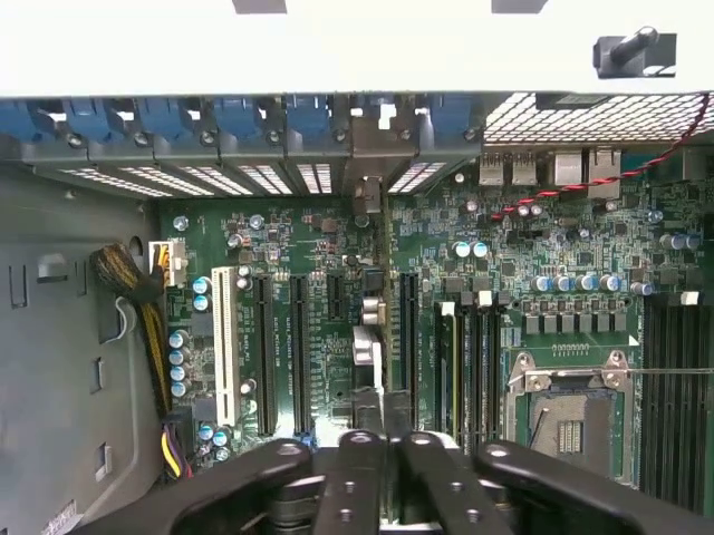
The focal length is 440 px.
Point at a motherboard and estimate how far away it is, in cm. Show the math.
Location: (541, 328)
Opposite edges: (170, 336), (705, 336)
Span in pixels = 705 - 170 = 535 px
Physical span ~ 30.8 cm
Distance from the camera = focal length * physical span / span in pixels = 440 * 30.8 / 535 = 25.3 cm
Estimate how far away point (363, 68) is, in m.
0.095
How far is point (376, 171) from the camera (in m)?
0.163
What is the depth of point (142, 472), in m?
0.224
